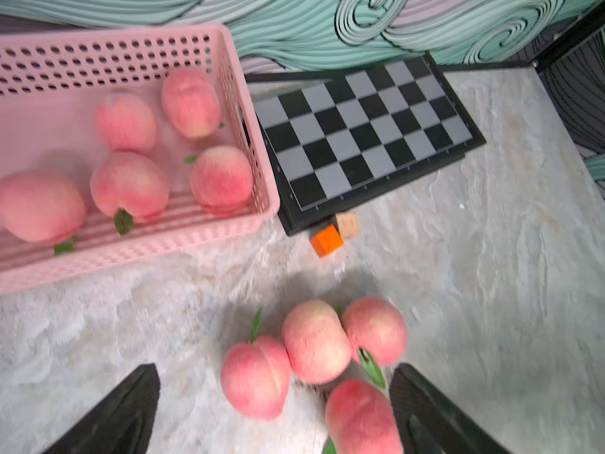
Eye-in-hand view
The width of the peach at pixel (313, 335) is six centimetres.
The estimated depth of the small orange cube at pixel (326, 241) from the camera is thirty-four centimetres.
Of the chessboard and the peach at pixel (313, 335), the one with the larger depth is the chessboard.
